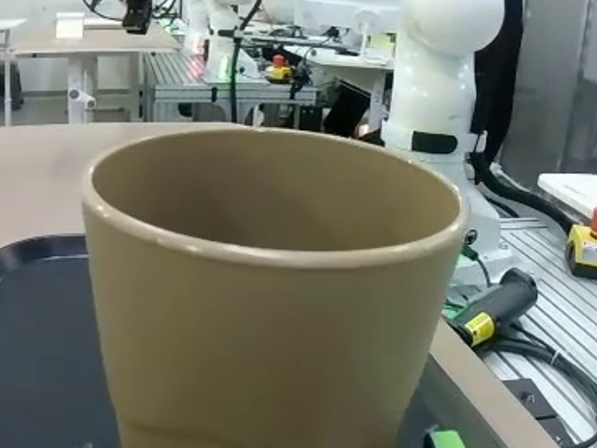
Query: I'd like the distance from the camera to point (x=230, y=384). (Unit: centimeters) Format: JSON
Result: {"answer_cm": 10.3}
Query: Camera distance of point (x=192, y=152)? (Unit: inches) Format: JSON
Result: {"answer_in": 5.8}
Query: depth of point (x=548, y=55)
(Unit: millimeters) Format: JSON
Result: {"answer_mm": 3361}
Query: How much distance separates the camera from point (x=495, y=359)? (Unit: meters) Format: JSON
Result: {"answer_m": 0.627}
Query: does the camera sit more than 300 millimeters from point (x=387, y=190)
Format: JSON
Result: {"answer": false}
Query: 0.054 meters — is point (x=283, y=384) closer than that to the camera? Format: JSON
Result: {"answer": false}
